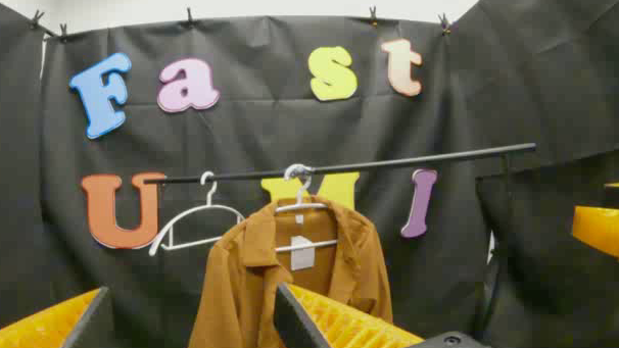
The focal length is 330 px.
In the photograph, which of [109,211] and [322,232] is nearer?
[322,232]

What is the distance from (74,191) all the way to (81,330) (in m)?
1.06

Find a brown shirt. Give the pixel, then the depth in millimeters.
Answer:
(248, 306), 582 millimeters

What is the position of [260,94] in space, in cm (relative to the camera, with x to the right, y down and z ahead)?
(-16.0, -31.3, 109.6)

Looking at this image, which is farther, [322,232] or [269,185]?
[269,185]

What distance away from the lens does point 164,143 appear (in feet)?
3.29

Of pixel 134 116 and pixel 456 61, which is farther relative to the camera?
pixel 456 61

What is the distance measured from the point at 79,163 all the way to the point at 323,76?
94.5cm

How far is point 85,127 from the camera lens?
0.93 metres

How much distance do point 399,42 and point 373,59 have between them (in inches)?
6.44

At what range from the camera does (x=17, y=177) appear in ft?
2.33

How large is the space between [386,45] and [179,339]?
148.9 cm

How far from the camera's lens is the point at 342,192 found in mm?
1105

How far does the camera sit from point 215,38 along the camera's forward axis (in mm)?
1077

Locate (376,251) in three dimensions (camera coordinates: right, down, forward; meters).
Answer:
(0.152, 0.185, 0.679)

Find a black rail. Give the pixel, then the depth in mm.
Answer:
(369,165), 600 mm

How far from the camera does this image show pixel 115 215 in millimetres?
934

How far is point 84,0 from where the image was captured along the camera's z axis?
4.320 ft

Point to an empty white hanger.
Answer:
(197, 225)

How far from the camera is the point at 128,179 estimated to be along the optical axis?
3.146 ft
